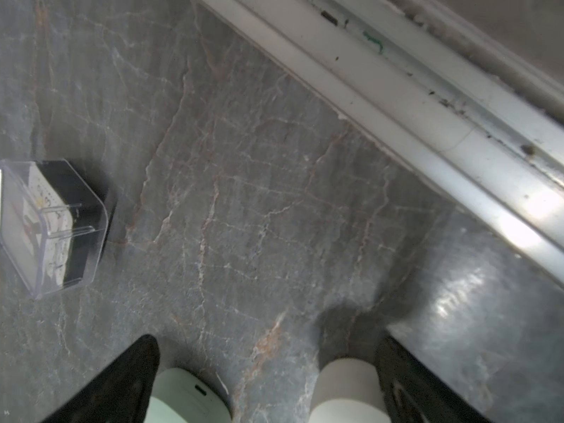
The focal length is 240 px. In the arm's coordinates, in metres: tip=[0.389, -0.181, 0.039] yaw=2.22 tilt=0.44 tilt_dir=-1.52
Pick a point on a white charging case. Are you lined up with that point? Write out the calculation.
White charging case: pixel (347, 388)
Spot straight below the gripper: (285, 307)
Gap right in the picture ≈ 0.032 m
Gap up in the picture ≈ -0.016 m
Picture right, in the arm's axes = (cos(yaw), sin(yaw)) = (cos(2.22), sin(2.22)) = (-0.605, 0.797)
Picture up, in the arm's axes = (-sin(yaw), cos(yaw)) = (-0.797, -0.605)
Move = gap right * picture right + gap up * picture up = 0.032 * (-0.605, 0.797) + (-0.016) * (-0.797, -0.605) = (-0.007, 0.035) m
Target = tip + move = (0.389, -0.181) + (-0.007, 0.035) = (0.382, -0.146) m
Length of the move = sqrt((-0.007)^2 + 0.035^2) = 0.036 m
Lined up (within 0.02 m)? 0.036 >= 0.02, so no
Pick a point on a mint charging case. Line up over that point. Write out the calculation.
Mint charging case: pixel (186, 399)
Spot straight below the gripper: (285, 307)
Gap right in the picture ≈ -0.054 m
Gap up in the picture ≈ -0.057 m
Picture right, in the arm's axes = (cos(yaw), sin(yaw)) = (cos(2.22), sin(2.22)) = (-0.605, 0.797)
Picture up, in the arm's axes = (-sin(yaw), cos(yaw)) = (-0.797, -0.605)
Move = gap right * picture right + gap up * picture up = -0.054 * (-0.605, 0.797) + (-0.057) * (-0.797, -0.605) = (0.078, -0.009) m
Target = tip + move = (0.389, -0.181) + (0.078, -0.009) = (0.467, -0.190) m
Length of the move = sqrt(0.078^2 + (-0.009)^2) = 0.079 m
Lined up already (within 0.02 m)? 0.079 >= 0.02, so no
